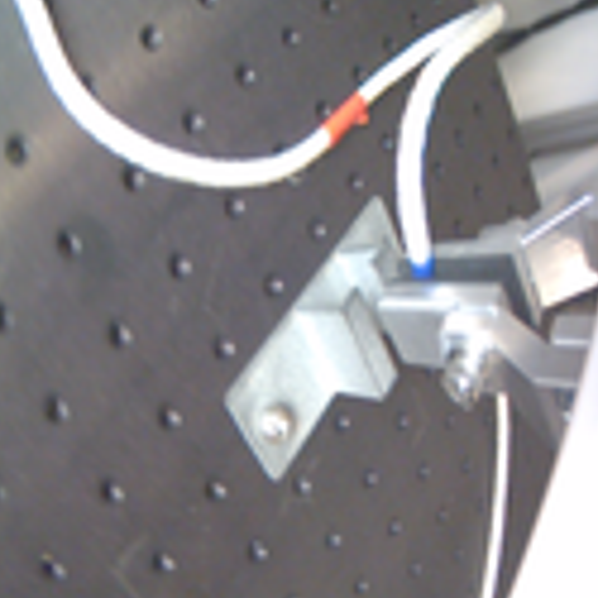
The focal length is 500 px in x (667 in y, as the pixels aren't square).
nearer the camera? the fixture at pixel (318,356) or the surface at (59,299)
surface at (59,299)

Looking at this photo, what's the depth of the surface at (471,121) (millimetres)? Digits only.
246

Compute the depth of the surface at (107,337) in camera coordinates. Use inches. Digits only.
5.4

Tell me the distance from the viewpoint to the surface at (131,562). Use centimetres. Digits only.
14.0

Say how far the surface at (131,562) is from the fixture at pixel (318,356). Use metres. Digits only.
0.083

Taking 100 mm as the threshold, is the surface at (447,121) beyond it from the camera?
Yes

